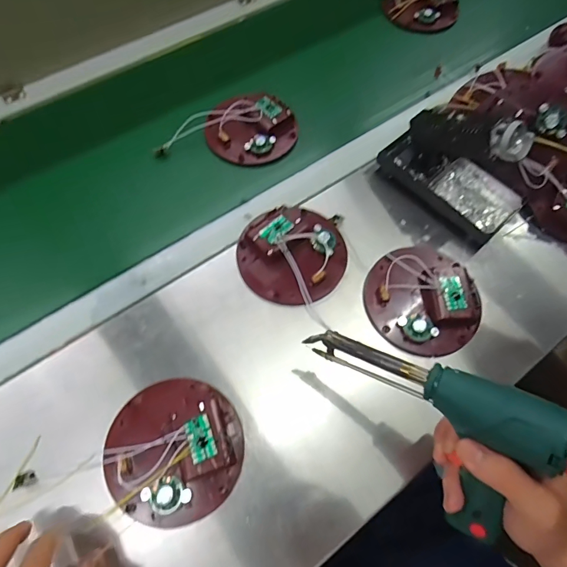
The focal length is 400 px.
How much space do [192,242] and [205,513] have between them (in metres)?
0.278

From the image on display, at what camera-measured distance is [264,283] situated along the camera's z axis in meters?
0.437

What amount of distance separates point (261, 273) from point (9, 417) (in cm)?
27.8

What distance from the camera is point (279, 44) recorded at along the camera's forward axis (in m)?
1.043

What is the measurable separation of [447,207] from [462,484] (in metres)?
0.301

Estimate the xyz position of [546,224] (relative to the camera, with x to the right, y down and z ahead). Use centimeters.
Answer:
(31.9, -7.2, 48.9)

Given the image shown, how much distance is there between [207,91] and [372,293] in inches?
36.11

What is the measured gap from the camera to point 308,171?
505 millimetres

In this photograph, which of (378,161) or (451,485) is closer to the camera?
(451,485)

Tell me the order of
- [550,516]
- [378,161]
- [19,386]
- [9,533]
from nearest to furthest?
[550,516] → [9,533] → [19,386] → [378,161]

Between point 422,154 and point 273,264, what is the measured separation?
0.754 ft

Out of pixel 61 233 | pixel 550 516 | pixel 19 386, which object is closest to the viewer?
pixel 550 516

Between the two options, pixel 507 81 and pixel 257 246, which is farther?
pixel 507 81

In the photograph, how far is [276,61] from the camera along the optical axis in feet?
3.530

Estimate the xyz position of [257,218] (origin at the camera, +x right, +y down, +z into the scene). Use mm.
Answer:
(-30, -75, 465)

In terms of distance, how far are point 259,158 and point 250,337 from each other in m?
0.627

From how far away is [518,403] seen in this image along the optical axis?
0.853ft

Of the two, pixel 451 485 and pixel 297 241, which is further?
pixel 297 241

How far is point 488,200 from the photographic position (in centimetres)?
51.9

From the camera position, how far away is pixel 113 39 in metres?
0.980

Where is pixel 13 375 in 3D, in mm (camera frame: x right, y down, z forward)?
(-267, 91, 398)

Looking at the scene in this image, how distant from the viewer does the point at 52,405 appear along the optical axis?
1.259ft

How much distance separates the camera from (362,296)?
0.442 meters
